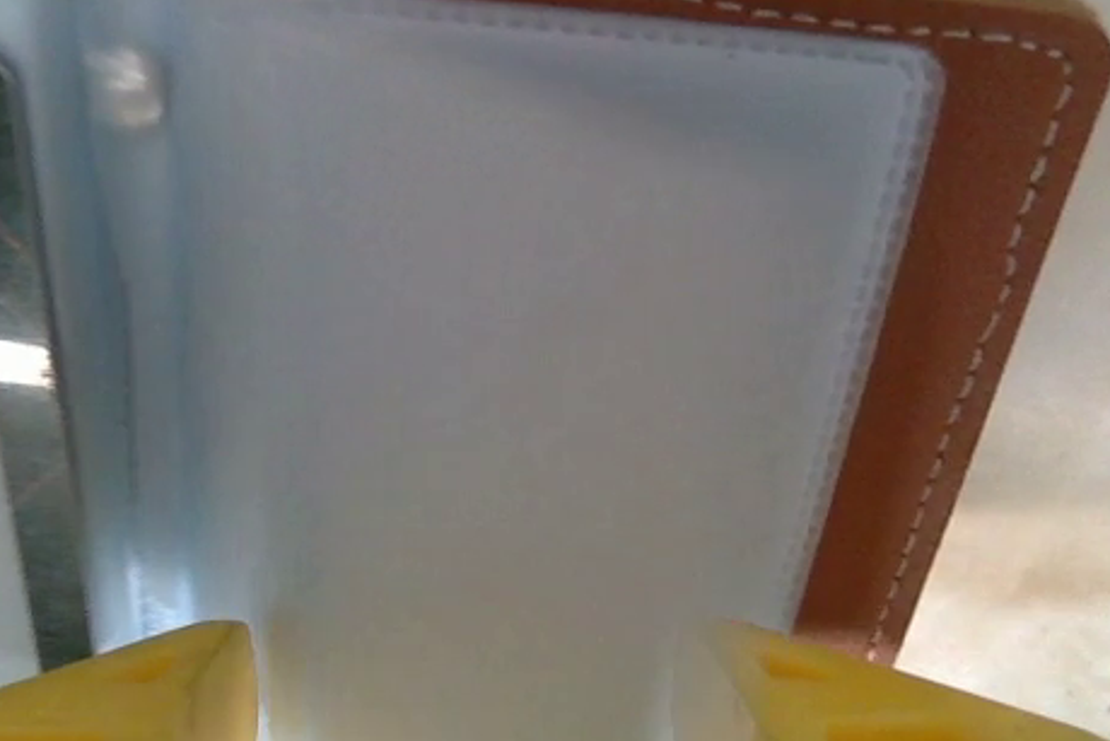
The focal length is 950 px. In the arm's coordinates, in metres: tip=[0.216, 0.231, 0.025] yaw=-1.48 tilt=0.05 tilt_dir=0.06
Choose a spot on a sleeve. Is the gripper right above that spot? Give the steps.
Sleeve: pixel (510, 324)
Where the gripper would land: (466, 596)
Error right in the image: about 0.004 m
Error up in the image: about 0.032 m
Image right, in the arm's axes = (cos(yaw), sin(yaw)) = (cos(-1.48), sin(-1.48)) = (0.091, -0.996)
Image up, in the arm's axes = (-sin(yaw), cos(yaw)) = (0.996, 0.091)
Move = error right * image right + error up * image up = 0.004 * (0.091, -0.996) + 0.032 * (0.996, 0.091) = (0.032, -0.001) m
New position = tip + move = (0.216, 0.231) + (0.032, -0.001) = (0.248, 0.230) m
Distance to move = sqrt(0.032^2 + (-0.001)^2) = 0.032 m
Lined up (within 0.02 m)? 0.032 >= 0.02, so no
